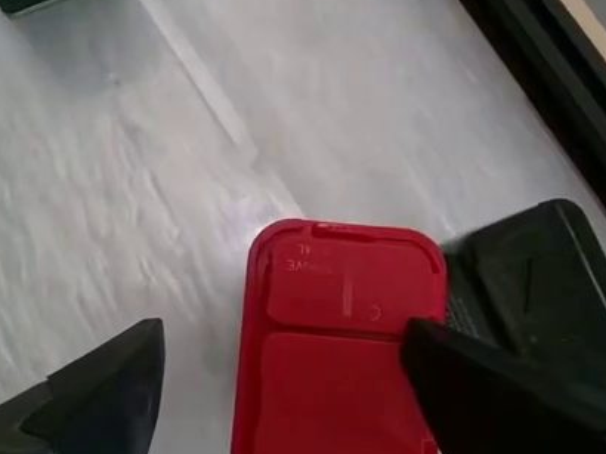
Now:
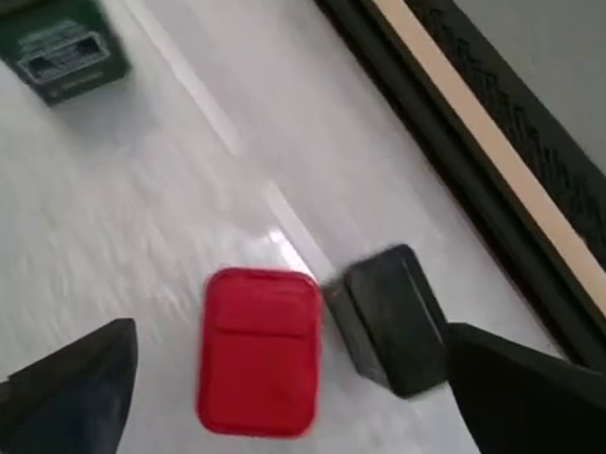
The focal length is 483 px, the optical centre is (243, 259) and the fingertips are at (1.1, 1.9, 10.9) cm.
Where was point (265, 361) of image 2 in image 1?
[347, 382]
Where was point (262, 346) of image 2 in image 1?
[341, 356]
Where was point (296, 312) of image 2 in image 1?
[403, 297]
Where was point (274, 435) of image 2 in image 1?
out of view
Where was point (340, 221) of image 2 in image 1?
[406, 183]
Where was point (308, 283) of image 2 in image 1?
[423, 247]
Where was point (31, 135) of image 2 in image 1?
out of view
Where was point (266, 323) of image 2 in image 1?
[348, 315]
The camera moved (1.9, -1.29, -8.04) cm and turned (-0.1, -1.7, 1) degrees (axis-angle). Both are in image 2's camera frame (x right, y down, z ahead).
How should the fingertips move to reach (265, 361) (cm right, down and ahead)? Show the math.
Same point in image 1: (347, 382)
Lens distortion: small
Corrected for the turn = (347, 382) rotated by (0.1, 1.7, -1) degrees = (364, 380)
Parallax in x = 364 - 265 = 99 px
Pixels from centre = 364 - 243 = 121 px
Depth = (focal length * move right - pixels from centre * move ahead) / parallax = (483 * 1.9 - 121 * (-8.04)) / 99 = (917.7 - (-972.84)) / 99 = 1890.54 / 99 = 19.1 cm
Right of the camera = (x - centre x) * depth / focal length = (265 - 243) * 19.1 / 483 = 0.9 cm
Down from the camera = (y - centre y) * depth / focal length = (361 - 259) * 19.1 / 483 = 4.0 cm
From the fingertips = (right, down, depth) - fingertips = (0.9, 4.0, 19.1) - (1.1, 1.9, 10.9) = (-0.2, 2.1, 8.2) cm
If I closed now, would that point be between the fingertips? no
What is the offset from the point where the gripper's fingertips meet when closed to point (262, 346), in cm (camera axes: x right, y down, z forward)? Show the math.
Same point in image 1: (341, 356)
Lens distortion: small
Corrected for the turn = (341, 356) rotated by (0.1, 1.7, -1) degrees = (358, 354)
Parallax in x = 358 - 262 = 96 px
Pixels from centre = 358 - 243 = 115 px
Depth = (focal length * move right - pixels from centre * move ahead) / parallax = (483 * 1.9 - 115 * (-8.04)) / 96 = (917.7 - (-924.6)) / 96 = 1842.3 / 96 = 19.2 cm
Right of the camera = (x - centre x) * depth / focal length = (262 - 243) * 19.2 / 483 = 0.8 cm
Down from the camera = (y - centre y) * depth / focal length = (346 - 259) * 19.2 / 483 = 3.5 cm
From the fingertips = (right, down, depth) - fingertips = (0.8, 3.5, 19.2) - (1.1, 1.9, 10.9) = (-0.3, 1.6, 8.3) cm
If I closed now, would that point be between the fingertips? no
